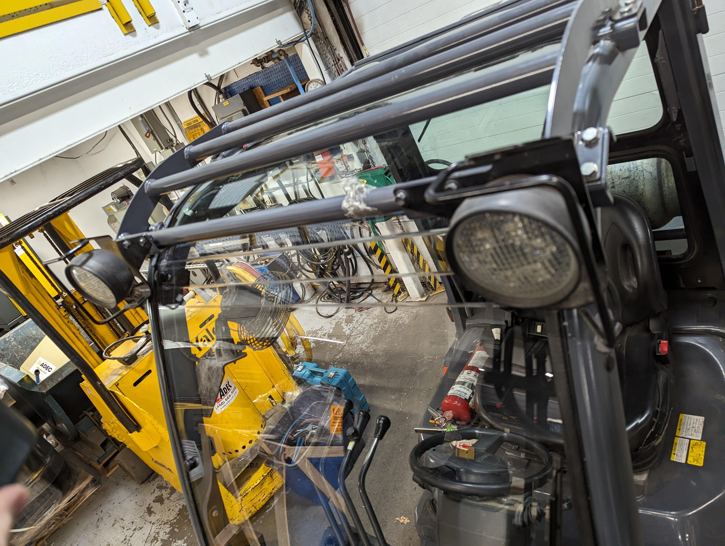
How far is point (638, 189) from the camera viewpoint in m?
1.49

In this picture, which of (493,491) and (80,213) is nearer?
(493,491)

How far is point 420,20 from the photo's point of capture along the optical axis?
3631 mm

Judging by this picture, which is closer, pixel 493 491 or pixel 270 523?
pixel 493 491

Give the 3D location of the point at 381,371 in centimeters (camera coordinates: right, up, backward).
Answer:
(11, -55, -215)

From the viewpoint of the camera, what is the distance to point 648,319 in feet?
4.97

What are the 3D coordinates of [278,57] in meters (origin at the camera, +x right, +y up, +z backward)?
(-0.88, 2.26, -4.06)

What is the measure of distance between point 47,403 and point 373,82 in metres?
4.30

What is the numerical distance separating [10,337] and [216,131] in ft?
12.9

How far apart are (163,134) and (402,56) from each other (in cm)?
534

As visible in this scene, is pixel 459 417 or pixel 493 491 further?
pixel 459 417

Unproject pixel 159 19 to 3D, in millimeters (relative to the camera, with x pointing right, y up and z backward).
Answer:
(-1497, 1866, -2854)

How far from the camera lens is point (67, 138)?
108 inches

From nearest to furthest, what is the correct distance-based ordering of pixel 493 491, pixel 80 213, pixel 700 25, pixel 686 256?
pixel 493 491
pixel 700 25
pixel 686 256
pixel 80 213

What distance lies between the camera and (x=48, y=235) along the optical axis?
3.03m

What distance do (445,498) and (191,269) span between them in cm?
104

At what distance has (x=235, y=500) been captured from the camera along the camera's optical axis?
49.1 inches

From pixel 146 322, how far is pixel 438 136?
101 inches

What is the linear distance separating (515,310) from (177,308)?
3.56 ft

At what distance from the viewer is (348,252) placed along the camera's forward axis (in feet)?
4.26

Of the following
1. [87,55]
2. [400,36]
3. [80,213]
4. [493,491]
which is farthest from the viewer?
[80,213]

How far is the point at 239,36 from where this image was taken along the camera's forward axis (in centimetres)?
344

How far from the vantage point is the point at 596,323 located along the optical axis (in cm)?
64
